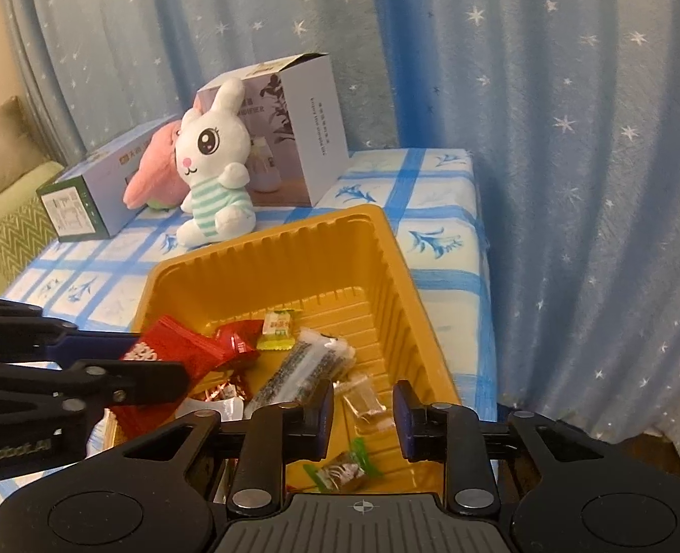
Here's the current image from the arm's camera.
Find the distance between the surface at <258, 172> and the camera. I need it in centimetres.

47.7 centimetres

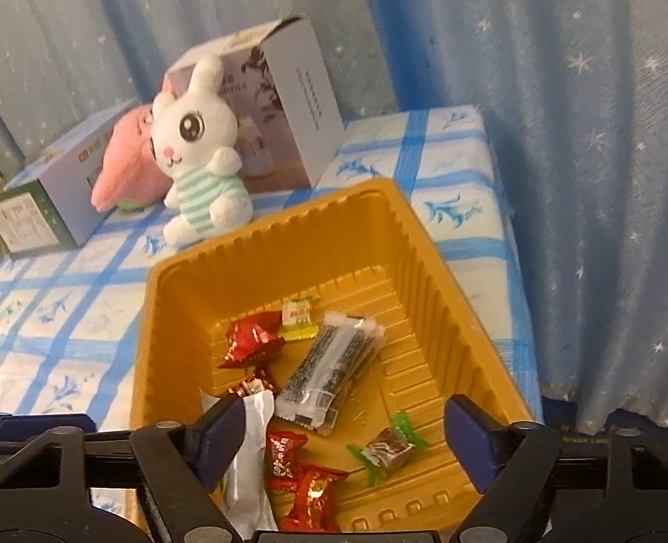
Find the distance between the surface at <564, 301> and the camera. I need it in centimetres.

76.4 centimetres

